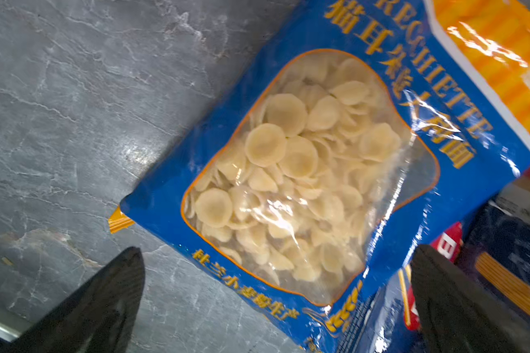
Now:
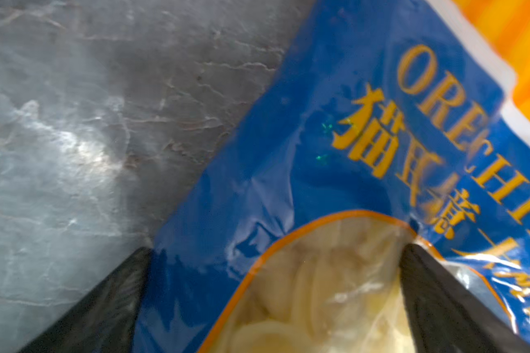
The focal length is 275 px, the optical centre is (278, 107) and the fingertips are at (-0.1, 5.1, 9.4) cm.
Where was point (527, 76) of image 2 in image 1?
out of view
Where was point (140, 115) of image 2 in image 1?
[234, 27]
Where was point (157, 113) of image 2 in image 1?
[242, 27]
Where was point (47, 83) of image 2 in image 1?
[194, 4]
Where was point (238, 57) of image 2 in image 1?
[287, 0]
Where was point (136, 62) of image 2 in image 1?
out of view
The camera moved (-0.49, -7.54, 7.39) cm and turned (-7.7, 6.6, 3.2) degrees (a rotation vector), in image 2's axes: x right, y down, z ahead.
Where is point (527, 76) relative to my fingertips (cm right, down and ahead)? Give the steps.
Same point in image 1: out of view, so can't triangulate
Estimated depth: about 7.4 cm
Right of the camera = (x - centre x) * depth / focal length = (527 - 278) * 7.4 / 275 = 6.7 cm
Down from the camera = (y - centre y) * depth / focal length = (76 - 107) * 7.4 / 275 = -0.8 cm
From the fingertips = (right, down, depth) - fingertips = (6.7, -0.8, 7.4) - (-0.1, 5.1, 9.4) = (6.8, -5.9, -2.0) cm
If I closed now, would that point be between the fingertips? no
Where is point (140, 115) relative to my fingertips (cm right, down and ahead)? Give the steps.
Same point in image 1: (234, 27)
Lens distortion: small
With the camera's turn undone = (234, 27) rotated by (7.7, -6.6, -3.2) degrees = (192, -14)
Parallax in y = -14 - 115 = -129 px
Pixels from centre = -14 - 107 = -121 px
Depth = (focal length * move down - pixels from centre * move ahead) / parallax = (275 * (-7.54) - (-121) * 7.39) / (-129) = (-2073.5 - (-894.19)) / (-129) = -1179.31 / (-129) = 9.1 cm
Right of the camera = (x - centre x) * depth / focal length = (140 - 278) * 9.1 / 275 = -4.6 cm
Down from the camera = (y - centre y) * depth / focal length = (115 - 107) * 9.1 / 275 = 0.3 cm
From the fingertips = (right, down, depth) - fingertips = (-4.6, 0.3, 9.1) - (-0.1, 5.1, 9.4) = (-4.5, -4.8, -0.3) cm
If I closed now, would that point be between the fingertips? no
